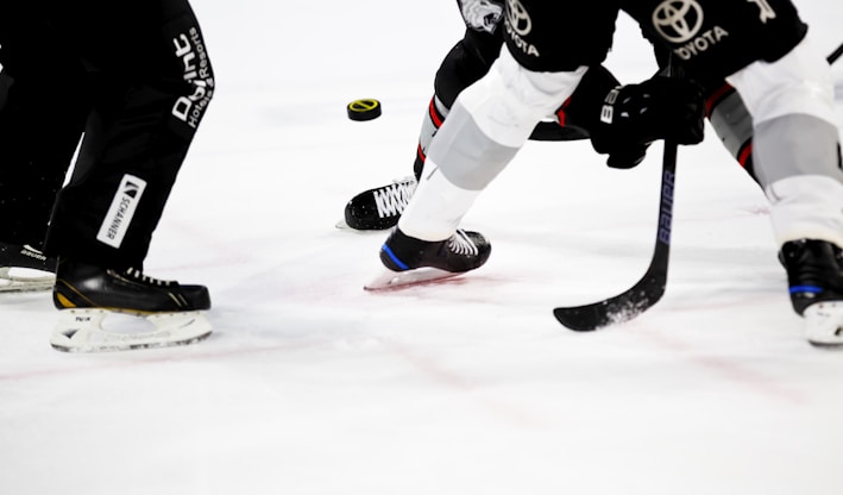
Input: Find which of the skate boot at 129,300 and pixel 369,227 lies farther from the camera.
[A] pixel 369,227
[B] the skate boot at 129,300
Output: A
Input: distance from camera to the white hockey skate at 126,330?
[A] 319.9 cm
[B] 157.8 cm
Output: A
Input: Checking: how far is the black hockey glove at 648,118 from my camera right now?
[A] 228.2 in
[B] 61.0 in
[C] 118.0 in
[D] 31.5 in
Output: C
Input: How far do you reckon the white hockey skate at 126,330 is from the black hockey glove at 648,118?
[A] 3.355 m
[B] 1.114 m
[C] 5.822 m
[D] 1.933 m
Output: B
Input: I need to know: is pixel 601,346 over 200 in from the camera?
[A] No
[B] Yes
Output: A
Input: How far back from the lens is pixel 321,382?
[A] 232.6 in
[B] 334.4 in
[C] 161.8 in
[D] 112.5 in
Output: D
